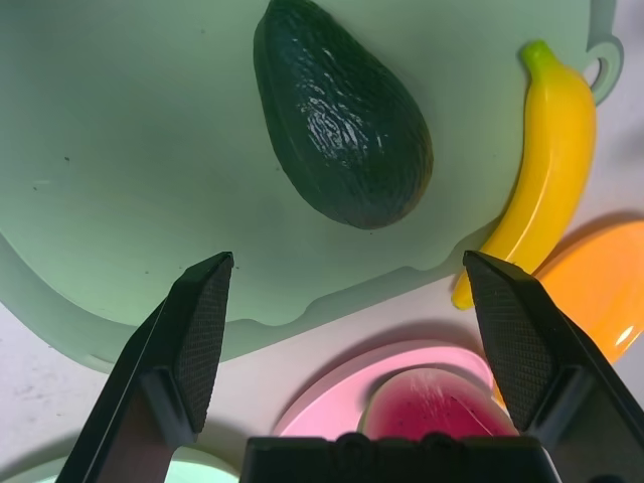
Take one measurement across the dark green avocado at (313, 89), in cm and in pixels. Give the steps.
Real span ~ 9.7 cm
Edge pixels: (261, 19), (407, 214)
Span in the image = sqrt((407 - 261)**2 + (214 - 19)**2) = 244 px
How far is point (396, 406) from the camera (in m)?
0.254
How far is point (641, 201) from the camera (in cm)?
29.4
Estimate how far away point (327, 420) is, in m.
0.276
